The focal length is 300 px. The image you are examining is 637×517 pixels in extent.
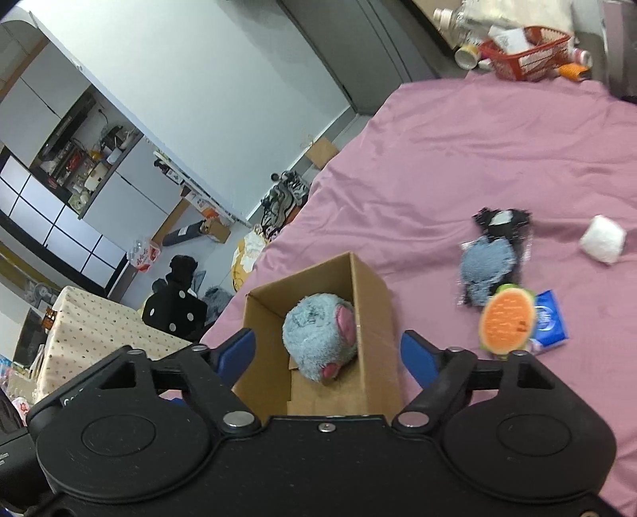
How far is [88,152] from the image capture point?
72.67 inches

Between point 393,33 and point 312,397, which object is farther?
point 393,33

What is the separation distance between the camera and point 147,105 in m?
0.940

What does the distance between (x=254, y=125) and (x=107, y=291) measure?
240.9 cm

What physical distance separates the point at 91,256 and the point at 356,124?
2638mm

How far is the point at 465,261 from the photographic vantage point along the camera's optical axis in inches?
10.82

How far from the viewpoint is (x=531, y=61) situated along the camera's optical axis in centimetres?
36.8

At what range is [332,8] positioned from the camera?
3.153 feet

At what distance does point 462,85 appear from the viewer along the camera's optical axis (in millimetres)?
474

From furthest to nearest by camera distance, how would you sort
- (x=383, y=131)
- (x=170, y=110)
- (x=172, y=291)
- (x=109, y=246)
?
(x=109, y=246), (x=172, y=291), (x=170, y=110), (x=383, y=131)

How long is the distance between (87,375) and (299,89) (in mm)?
1577

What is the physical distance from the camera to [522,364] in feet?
0.248

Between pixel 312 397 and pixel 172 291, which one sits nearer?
pixel 312 397

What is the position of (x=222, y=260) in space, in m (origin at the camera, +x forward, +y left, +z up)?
(1.494, 0.548, 0.008)

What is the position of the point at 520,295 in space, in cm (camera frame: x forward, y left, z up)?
(20.9, -16.1, -2.8)

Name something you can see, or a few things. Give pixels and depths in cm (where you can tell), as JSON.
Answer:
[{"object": "red basket", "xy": [526, 56], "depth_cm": 36.3}, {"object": "round orange plush", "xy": [508, 320], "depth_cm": 20.5}, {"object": "bagged denim-and-black plush", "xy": [492, 259], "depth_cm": 24.5}, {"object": "white ball", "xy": [602, 239]}, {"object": "blue packet", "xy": [550, 322], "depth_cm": 20.4}, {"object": "blue plush toy", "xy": [319, 338], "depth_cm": 29.0}]

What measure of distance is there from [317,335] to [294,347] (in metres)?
0.032

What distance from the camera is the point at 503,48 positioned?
16.41 inches
